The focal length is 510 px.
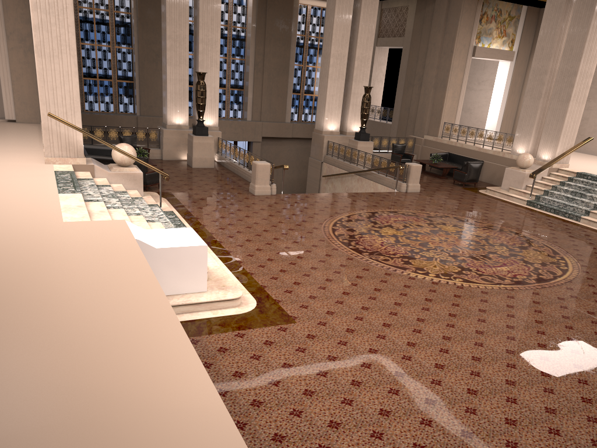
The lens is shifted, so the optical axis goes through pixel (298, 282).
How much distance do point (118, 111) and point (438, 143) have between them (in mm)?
13855

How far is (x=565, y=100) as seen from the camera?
605 inches

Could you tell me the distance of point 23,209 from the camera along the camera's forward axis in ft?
23.0

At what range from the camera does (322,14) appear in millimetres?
24955

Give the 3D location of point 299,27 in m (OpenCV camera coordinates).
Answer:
(0.07, -12.28, 24.71)

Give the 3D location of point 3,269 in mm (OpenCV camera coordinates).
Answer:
(-2908, -130, 5058)

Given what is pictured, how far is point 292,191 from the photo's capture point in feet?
90.1

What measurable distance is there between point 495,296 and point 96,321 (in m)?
6.18

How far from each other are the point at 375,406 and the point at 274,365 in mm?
1221

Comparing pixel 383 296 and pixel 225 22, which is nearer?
pixel 383 296

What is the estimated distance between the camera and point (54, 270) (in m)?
5.14

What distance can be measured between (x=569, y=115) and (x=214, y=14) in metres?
11.3

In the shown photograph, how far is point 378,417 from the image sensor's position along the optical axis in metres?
4.96

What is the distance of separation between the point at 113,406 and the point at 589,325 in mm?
6816

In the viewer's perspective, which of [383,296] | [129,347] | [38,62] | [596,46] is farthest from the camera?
[596,46]

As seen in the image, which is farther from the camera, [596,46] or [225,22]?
[225,22]

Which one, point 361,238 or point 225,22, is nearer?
point 361,238

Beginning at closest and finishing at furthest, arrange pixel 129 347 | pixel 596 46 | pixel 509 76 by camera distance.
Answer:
1. pixel 129 347
2. pixel 596 46
3. pixel 509 76

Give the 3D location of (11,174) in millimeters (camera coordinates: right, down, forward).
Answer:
(-4970, -1884, 8891)

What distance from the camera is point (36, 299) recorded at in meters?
4.52

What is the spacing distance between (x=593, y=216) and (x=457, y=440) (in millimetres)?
11321

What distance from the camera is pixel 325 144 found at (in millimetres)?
19150

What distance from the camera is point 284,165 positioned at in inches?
522
